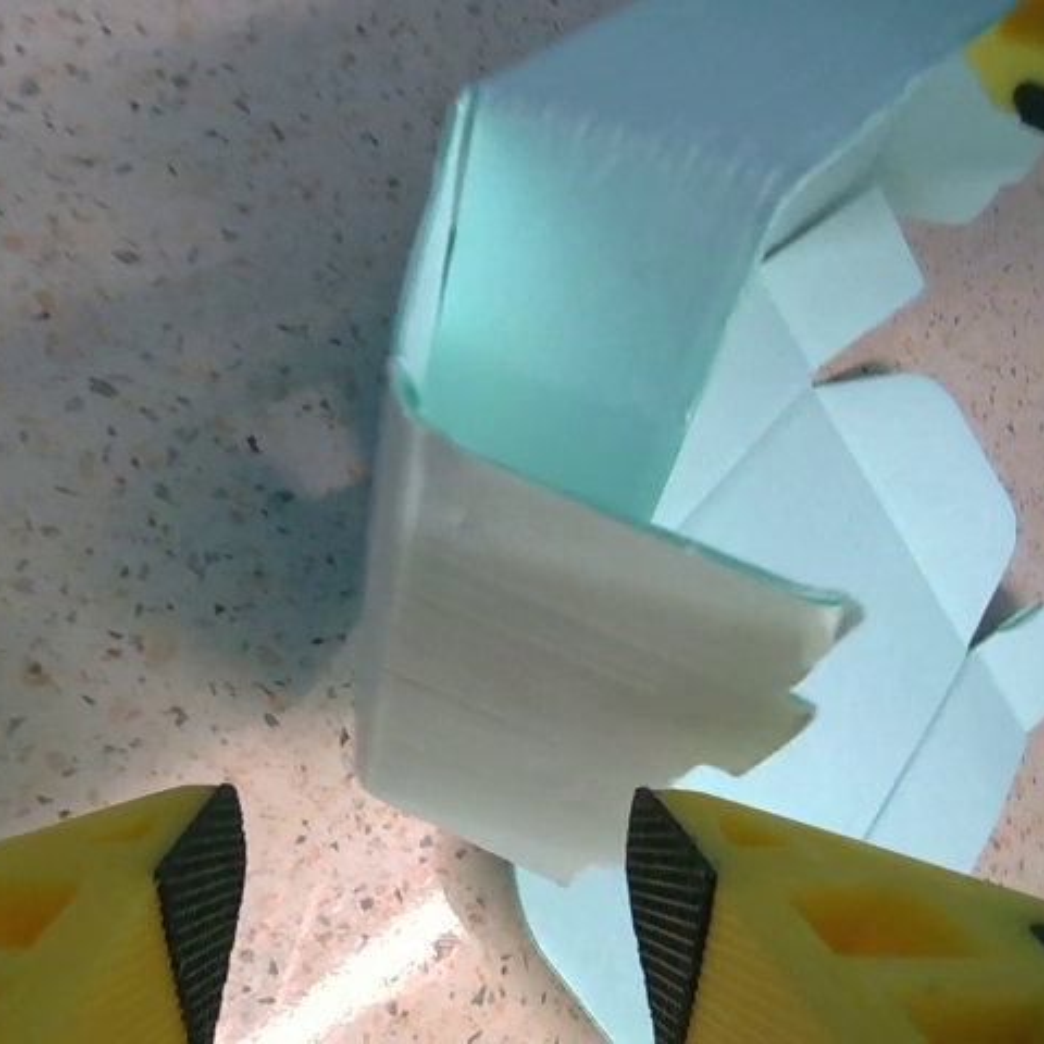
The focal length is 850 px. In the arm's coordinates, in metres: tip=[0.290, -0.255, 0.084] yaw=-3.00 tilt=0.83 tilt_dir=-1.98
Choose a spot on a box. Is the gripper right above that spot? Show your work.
Box: at (577, 655)
Going straight down, the gripper lands at: (242, 777)
Gap right in the picture ≈ 0.008 m
Gap up in the picture ≈ 0.019 m
Picture right, in the arm's axes = (cos(yaw), sin(yaw)) = (cos(-3.00), sin(-3.00)) = (-0.990, -0.141)
Picture up, in the arm's axes = (-sin(yaw), cos(yaw)) = (0.141, -0.990)
Move = gap right × picture right + gap up × picture up = 0.008 × (-0.990, -0.141) + 0.019 × (0.141, -0.990) = (-0.005, -0.020) m
Target = tip + move = (0.290, -0.255) + (-0.005, -0.020) = (0.285, -0.275) m
Distance to move = √((-0.005)² + (-0.020)²) = 0.021 m
Lined up (within 0.02 m)? 0.021 ≥ 0.02, so no
